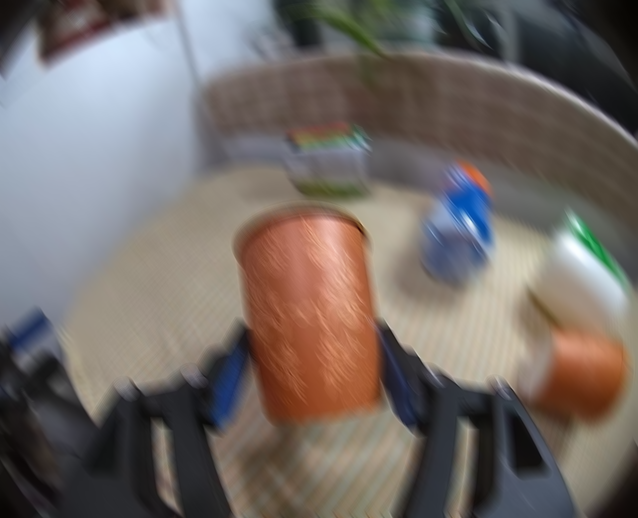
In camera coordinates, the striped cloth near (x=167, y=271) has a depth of 10 inches.
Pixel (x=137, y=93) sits 11 inches from the camera.
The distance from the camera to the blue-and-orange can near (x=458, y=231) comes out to 6 inches.
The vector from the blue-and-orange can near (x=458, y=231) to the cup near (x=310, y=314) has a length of 5 inches.
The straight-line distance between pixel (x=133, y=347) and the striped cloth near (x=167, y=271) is 4 inches.
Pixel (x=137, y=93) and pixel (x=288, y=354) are 20 inches apart.
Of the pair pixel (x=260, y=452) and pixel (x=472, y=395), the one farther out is pixel (x=260, y=452).
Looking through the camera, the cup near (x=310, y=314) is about 3 inches away.
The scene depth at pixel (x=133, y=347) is 7 inches.
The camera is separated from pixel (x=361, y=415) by 5 inches.
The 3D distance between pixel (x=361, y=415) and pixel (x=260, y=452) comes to 3 inches.
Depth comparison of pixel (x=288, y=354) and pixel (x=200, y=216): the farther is pixel (x=200, y=216).
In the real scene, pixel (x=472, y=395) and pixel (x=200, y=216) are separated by 14 inches, point to point.
